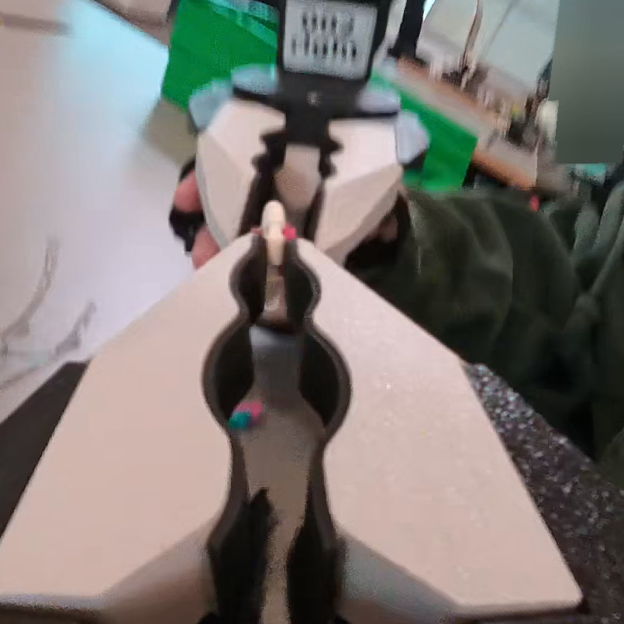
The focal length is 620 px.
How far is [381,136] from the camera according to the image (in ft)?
0.771

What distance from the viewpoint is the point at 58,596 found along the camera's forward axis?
63 mm

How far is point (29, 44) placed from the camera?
561 millimetres

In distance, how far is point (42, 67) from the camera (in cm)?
52.5

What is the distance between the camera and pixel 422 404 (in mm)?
89

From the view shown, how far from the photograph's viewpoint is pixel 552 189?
3.093 meters
